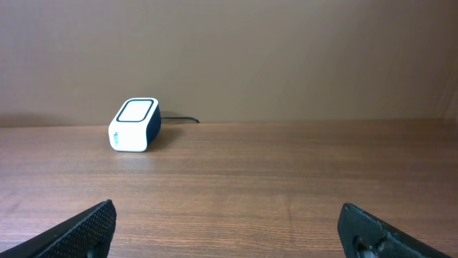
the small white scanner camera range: 50.0 cm
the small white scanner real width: 11.1 cm
